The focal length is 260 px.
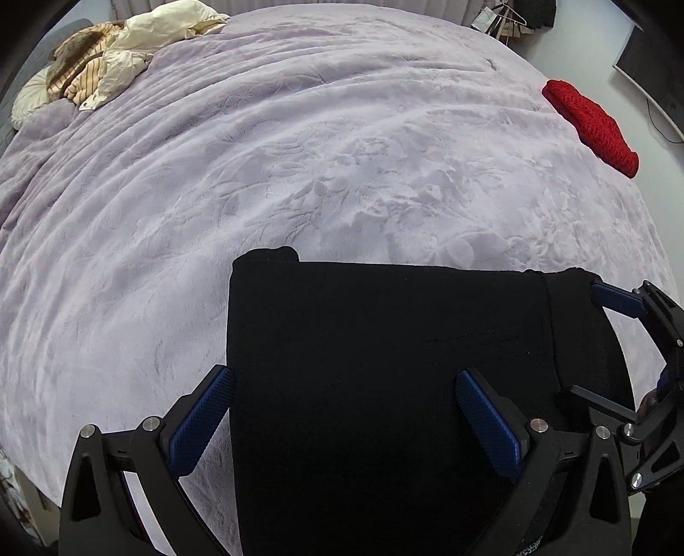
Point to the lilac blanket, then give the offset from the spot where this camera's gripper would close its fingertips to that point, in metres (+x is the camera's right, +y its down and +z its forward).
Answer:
(299,170), offset (-0.037, -0.135, 0.067)

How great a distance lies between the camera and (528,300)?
0.407ft

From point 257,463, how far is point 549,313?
170 mm

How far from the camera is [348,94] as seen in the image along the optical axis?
247mm

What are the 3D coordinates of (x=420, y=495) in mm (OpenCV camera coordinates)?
(33, 87, 86)

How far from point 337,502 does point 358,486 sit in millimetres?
12

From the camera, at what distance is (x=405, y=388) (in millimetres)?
105

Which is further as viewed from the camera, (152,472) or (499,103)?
(499,103)

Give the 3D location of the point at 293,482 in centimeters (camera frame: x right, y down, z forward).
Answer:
(-2.1, 7.8, 8.7)

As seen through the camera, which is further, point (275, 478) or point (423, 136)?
point (423, 136)

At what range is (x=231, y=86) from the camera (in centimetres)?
23.6

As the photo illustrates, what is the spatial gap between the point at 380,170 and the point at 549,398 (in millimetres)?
203

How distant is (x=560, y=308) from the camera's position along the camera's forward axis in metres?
0.121

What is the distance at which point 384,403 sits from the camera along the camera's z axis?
0.102 m

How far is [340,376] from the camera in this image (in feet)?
0.349

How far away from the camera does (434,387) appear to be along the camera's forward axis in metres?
0.106

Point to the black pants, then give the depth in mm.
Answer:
(384,364), 109 mm

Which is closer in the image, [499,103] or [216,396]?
[216,396]

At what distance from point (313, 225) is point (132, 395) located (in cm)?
17.2
